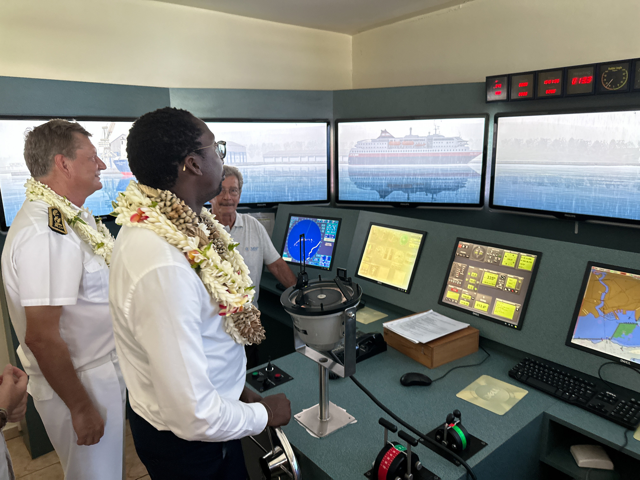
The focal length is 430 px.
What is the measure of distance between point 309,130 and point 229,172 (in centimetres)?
117

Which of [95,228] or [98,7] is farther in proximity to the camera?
[98,7]

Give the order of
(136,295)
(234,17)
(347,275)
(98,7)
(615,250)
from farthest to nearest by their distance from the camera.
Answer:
(234,17) → (98,7) → (347,275) → (615,250) → (136,295)

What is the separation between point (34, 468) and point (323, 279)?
1.96 meters

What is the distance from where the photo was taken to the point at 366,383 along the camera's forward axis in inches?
63.2

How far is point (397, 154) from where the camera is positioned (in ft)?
10.9

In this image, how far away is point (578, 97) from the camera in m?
2.65

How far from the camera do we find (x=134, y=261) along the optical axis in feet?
3.07

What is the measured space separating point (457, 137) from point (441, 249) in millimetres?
1388

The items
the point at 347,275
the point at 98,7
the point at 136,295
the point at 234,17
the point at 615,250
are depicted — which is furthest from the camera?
the point at 234,17

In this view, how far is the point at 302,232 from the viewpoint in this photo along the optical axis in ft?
9.49

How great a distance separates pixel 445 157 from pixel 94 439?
2730 mm

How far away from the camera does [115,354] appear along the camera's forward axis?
1671mm

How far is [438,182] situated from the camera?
3252mm

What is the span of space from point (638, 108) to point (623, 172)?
1.16 ft

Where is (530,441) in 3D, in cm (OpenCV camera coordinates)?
(67, 64, 138)

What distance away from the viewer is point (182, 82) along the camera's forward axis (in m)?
3.40

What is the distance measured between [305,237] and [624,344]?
1.89 m

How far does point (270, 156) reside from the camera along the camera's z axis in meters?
3.35

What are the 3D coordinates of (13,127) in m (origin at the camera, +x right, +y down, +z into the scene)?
(-1.75, -0.65, 2.48)

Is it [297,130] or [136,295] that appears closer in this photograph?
[136,295]

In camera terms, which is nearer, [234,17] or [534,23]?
[534,23]

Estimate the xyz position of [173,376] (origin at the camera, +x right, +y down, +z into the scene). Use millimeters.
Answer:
(-305, 283, 901)
